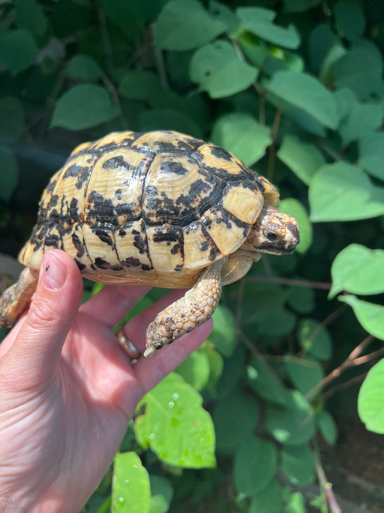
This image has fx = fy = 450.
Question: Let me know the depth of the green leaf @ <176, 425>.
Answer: 0.292 meters

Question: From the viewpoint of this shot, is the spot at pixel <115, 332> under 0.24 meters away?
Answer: No

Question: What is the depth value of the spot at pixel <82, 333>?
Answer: 0.350 meters

